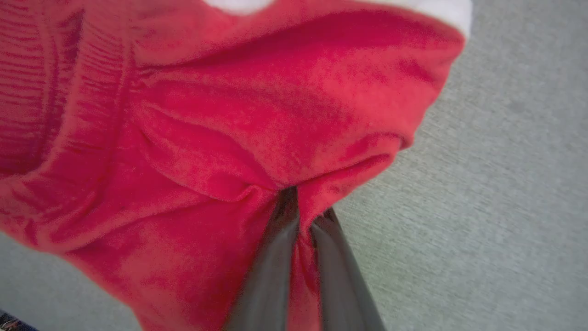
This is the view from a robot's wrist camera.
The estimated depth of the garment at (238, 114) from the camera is 0.096 m.
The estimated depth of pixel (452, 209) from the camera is 0.106 m.
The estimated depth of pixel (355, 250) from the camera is 0.106 m.
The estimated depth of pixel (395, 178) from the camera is 0.105 m.
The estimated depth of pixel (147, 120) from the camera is 0.097 m.
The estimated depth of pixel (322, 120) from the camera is 0.092 m.
